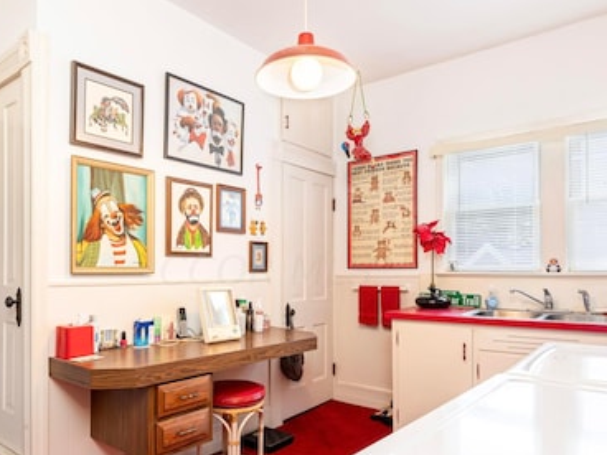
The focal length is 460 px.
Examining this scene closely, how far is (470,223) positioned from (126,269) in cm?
263

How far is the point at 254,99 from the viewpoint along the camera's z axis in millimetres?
3485

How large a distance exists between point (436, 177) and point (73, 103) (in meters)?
2.73

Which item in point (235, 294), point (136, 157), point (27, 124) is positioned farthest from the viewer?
point (235, 294)

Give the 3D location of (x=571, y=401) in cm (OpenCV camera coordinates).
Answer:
(59, 39, 104)

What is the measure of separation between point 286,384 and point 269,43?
2578 millimetres

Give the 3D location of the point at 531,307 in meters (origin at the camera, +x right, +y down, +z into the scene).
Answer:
(1.62, 0.59, 3.42)

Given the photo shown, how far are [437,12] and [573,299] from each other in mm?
2120

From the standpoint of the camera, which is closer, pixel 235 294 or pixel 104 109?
pixel 104 109

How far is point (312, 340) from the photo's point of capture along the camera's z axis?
2876 mm

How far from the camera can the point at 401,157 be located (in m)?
4.06

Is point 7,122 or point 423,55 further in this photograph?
point 423,55

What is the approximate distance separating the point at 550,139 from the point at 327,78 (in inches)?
82.6

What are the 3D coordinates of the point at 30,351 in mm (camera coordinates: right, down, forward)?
(-1316, 599, 2073)

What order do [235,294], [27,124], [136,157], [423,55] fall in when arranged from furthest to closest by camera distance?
[423,55]
[235,294]
[136,157]
[27,124]

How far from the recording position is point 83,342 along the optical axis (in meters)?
2.12

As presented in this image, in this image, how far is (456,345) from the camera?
121 inches

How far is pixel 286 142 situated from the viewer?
375cm

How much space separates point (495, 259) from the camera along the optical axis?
11.9 ft

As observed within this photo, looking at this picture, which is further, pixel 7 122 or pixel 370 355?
pixel 370 355

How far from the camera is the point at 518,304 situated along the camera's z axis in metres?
3.47

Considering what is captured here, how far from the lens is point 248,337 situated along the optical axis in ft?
9.30

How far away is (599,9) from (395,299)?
2.37 meters
